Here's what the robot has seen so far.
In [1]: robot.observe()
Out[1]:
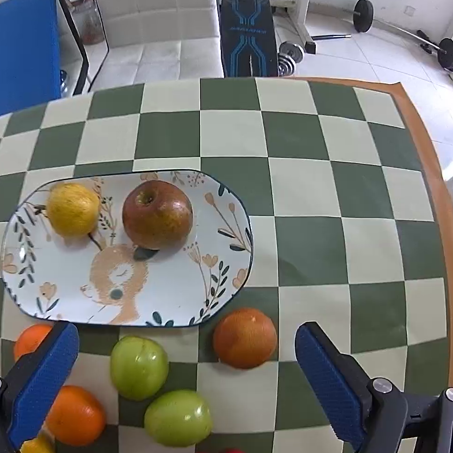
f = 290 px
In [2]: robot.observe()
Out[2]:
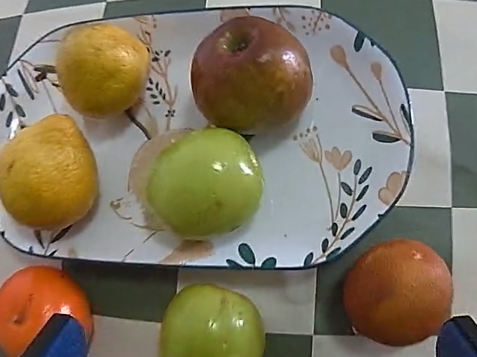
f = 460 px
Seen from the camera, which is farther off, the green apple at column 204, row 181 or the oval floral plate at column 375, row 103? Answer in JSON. {"answer": "oval floral plate"}
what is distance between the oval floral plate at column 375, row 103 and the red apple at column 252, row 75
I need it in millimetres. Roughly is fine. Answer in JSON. {"answer_mm": 80}
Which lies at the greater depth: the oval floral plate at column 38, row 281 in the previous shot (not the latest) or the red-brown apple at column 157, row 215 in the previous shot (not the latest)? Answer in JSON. {"answer": "oval floral plate"}
